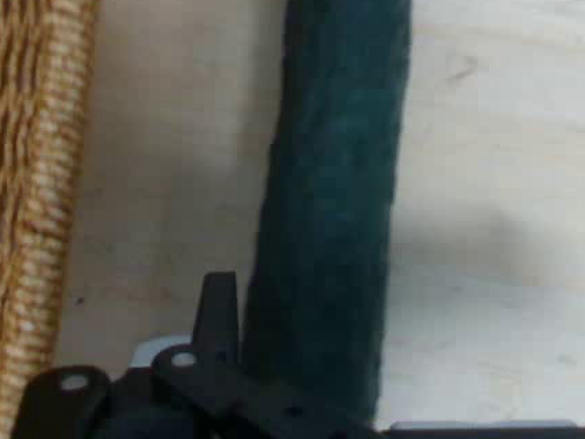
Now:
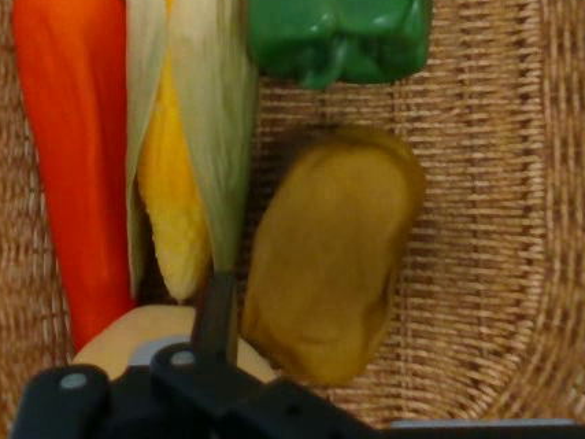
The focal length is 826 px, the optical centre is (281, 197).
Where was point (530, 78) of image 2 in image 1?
out of view
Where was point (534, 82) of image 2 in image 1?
out of view
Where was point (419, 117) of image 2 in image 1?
out of view
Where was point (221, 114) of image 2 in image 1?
out of view
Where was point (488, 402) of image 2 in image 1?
out of view
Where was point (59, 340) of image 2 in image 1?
out of view
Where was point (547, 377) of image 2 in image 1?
out of view
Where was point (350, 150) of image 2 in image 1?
out of view
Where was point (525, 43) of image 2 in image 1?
out of view
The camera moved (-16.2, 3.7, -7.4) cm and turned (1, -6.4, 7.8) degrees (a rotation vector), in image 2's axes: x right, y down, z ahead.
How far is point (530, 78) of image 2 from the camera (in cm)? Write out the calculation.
In image 1: out of view, so can't triangulate
Estimated depth ≈ 32.2 cm
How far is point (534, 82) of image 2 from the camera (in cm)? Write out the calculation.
In image 1: out of view, so can't triangulate
Estimated depth ≈ 32.2 cm
